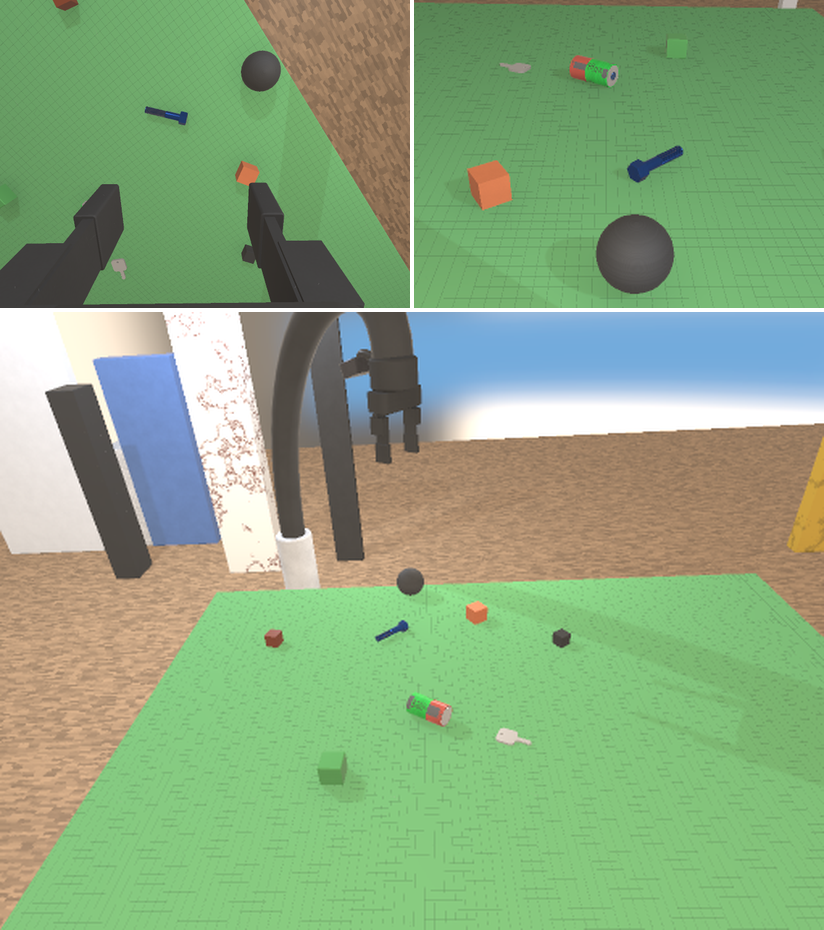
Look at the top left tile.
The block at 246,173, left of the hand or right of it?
Right.
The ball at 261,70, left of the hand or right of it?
Right.
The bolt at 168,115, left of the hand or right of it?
Left.
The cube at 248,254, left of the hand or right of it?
Right.
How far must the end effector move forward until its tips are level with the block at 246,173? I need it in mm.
284 millimeters.
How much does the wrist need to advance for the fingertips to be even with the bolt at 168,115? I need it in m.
0.301 meters.
